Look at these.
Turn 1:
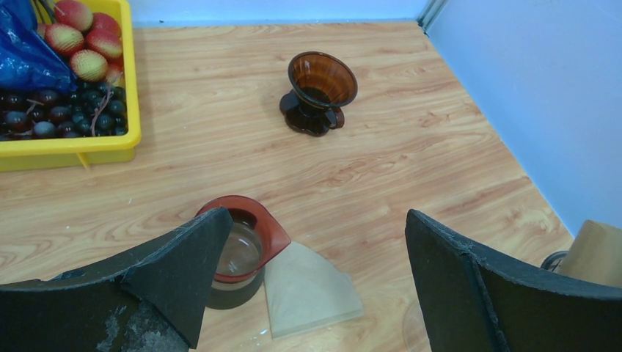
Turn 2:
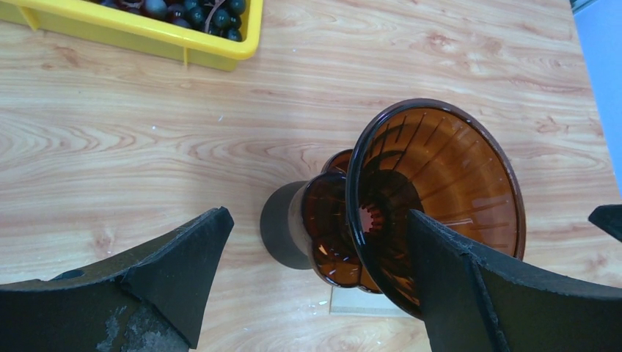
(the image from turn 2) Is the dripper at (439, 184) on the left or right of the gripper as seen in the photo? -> right
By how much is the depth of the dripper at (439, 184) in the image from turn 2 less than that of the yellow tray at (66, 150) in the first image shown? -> 13.2 centimetres
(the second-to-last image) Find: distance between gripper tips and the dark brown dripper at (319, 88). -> about 40.0 centimetres
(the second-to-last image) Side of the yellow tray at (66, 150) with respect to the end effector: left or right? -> left
